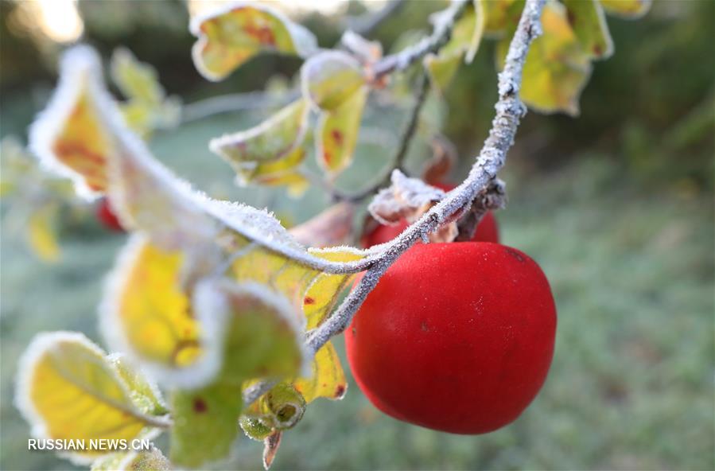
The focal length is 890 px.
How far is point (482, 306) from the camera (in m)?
0.277
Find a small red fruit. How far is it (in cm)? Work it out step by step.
Pixel: (455, 337)
Endpoints: (356, 379), (552, 296)
Size in the image = √((552 - 356)² + (379 - 296)²) = 213 px
Physical size ≈ 6.7 cm
Distance = focal length × physical size / size in the image = 890 × 6.7 / 213 = 28.0 cm
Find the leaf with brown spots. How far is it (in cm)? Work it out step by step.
Pixel: (77, 124)
Endpoints: (75, 48), (80, 194)
Size in the image = √((80 - 75)² + (194 - 48)²) = 146 px
Physical size ≈ 3.3 cm
Distance = focal length × physical size / size in the image = 890 × 3.3 / 146 = 20.1 cm
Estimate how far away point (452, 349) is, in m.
0.275
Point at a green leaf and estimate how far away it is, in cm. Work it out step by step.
Pixel: (77, 394)
Endpoints: (23, 354), (149, 437)
Size in the image = √((149 - 23)² + (437 - 354)²) = 151 px
Physical size ≈ 3.9 cm
Distance = focal length × physical size / size in the image = 890 × 3.9 / 151 = 23.0 cm
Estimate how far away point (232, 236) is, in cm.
21.9
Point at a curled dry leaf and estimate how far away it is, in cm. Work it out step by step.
Pixel: (410, 205)
Endpoints: (379, 192), (456, 227)
Size in the image = √((456 - 379)² + (227 - 192)²) = 85 px
Physical size ≈ 3.0 cm
Distance = focal length × physical size / size in the image = 890 × 3.0 / 85 = 31.4 cm
